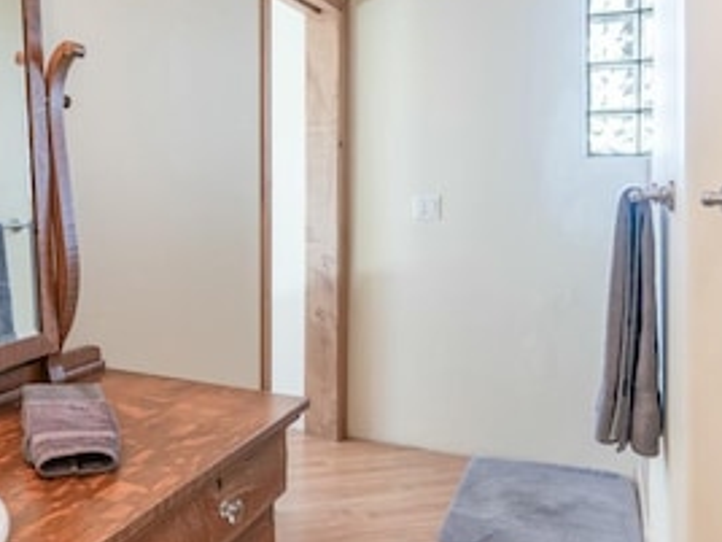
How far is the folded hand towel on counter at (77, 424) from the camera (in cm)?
99.6
